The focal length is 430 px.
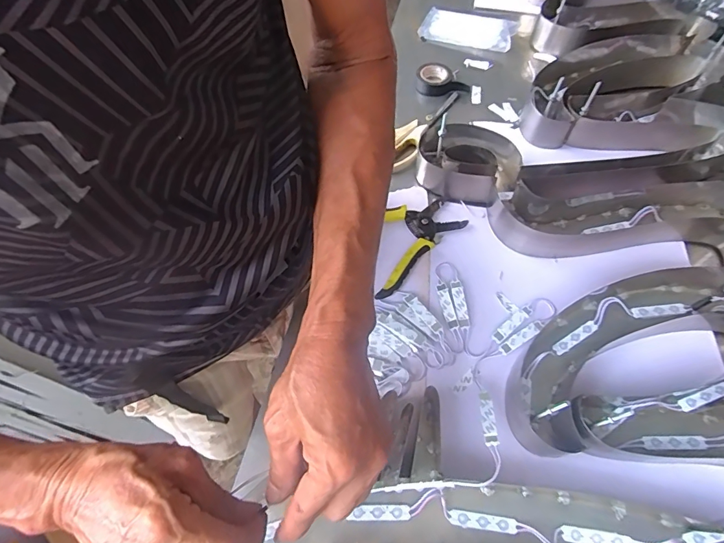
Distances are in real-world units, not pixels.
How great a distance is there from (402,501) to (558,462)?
156 mm

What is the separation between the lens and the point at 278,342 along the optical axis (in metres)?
0.532

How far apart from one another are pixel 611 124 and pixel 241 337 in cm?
58.0

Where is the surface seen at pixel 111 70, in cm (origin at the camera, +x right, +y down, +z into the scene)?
(-10.0, -8.0, 17.1)

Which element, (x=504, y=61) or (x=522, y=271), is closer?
(x=522, y=271)

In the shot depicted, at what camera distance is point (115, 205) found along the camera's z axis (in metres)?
0.217

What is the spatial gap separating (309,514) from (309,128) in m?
0.266

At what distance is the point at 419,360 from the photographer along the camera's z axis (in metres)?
0.464

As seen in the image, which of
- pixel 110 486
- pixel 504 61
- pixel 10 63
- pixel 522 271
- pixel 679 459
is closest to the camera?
pixel 10 63

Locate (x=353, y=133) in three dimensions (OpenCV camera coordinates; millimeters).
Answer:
(-6, -102, 318)

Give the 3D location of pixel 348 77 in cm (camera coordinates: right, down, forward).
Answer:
(-1.0, -14.9, 33.0)

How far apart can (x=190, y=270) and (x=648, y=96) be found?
69.7cm

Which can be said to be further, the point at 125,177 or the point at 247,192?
the point at 247,192

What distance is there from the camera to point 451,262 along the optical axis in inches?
20.83

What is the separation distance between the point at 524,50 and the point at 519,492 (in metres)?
0.695

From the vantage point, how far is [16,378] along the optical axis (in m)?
0.808

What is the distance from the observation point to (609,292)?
1.643 ft

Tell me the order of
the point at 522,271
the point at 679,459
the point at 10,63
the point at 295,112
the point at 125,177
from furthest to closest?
the point at 522,271
the point at 679,459
the point at 295,112
the point at 125,177
the point at 10,63

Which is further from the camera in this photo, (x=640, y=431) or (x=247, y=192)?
(x=640, y=431)

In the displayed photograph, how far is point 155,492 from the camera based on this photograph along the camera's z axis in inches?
9.93

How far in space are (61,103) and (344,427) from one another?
214 mm

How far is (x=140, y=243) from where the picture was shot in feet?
0.755

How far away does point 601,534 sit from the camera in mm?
384
